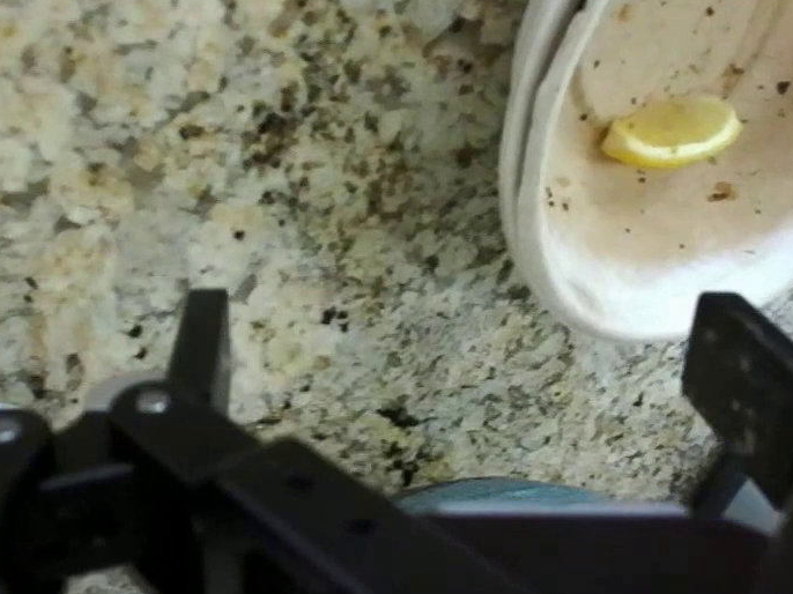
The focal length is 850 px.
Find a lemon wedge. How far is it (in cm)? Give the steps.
Location: (675, 133)
Endpoints: (602, 151), (737, 117)
Size in the image = sqrt((737 - 602)**2 + (151 - 117)**2) = 139 px
Physical size ~ 5.6 cm
Depth = focal length * physical size / size in the image = 850 * 5.6 / 139 = 34.2 cm
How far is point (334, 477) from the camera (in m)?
0.092
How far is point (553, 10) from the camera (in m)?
0.223
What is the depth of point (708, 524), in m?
0.095
